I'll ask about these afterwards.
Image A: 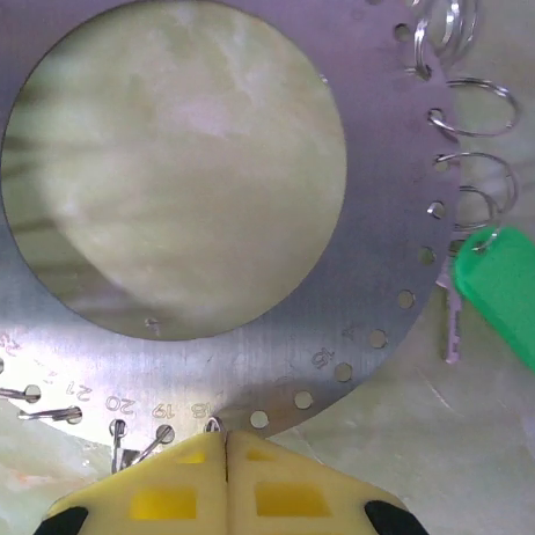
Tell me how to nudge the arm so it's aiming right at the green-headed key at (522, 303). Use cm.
Right by 7.8 centimetres, up by 1.7 centimetres
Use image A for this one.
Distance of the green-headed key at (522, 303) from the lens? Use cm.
Approx. 11.7 centimetres
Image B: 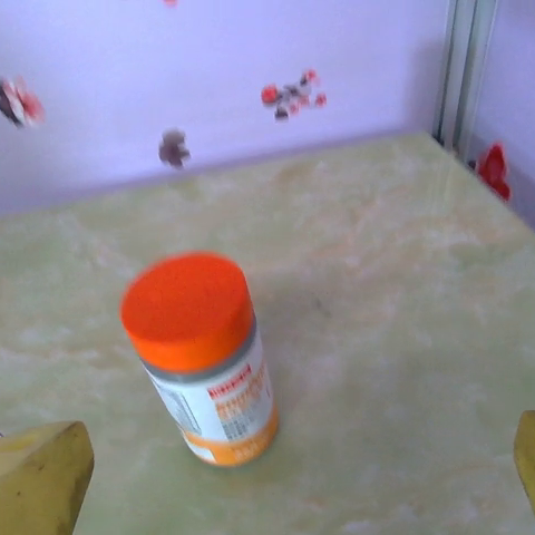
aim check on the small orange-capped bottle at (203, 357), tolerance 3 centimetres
Nope
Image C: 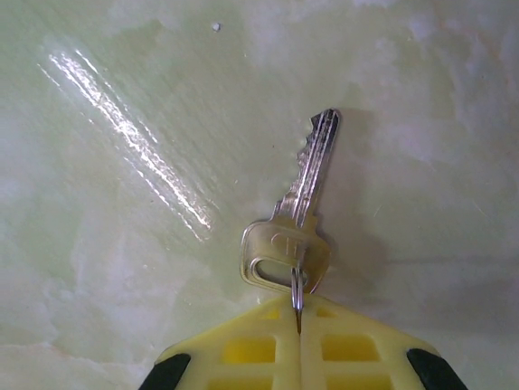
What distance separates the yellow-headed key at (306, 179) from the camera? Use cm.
Approx. 9.5 centimetres
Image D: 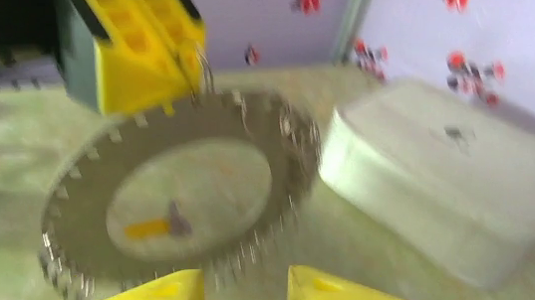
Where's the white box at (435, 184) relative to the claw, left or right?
Right
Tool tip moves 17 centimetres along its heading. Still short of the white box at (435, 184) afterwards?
Yep
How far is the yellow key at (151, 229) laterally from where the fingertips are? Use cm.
Left by 9.5 centimetres
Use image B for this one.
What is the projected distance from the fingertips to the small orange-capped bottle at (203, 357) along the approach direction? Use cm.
Approx. 6.6 centimetres
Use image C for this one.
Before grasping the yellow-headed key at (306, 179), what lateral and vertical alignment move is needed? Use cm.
Right by 0.2 centimetres, up by 3.1 centimetres
